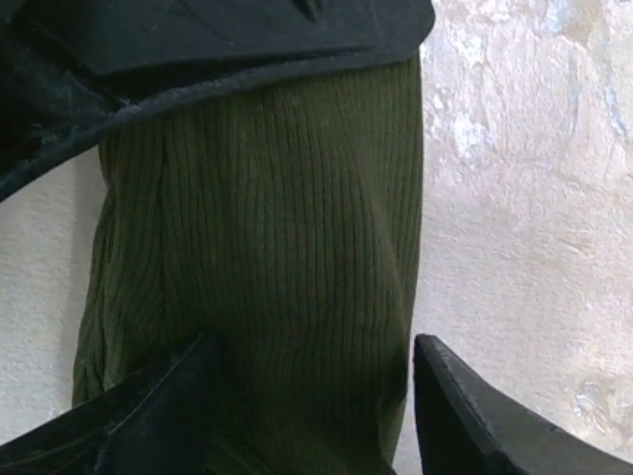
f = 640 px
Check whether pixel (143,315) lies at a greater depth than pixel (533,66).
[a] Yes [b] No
b
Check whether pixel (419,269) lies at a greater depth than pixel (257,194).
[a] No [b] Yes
b
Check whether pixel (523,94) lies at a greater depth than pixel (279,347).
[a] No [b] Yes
b
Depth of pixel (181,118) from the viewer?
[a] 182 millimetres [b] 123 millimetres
b
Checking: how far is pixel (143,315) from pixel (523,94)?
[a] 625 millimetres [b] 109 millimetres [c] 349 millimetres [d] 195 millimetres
b
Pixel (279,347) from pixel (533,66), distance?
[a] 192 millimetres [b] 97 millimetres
b
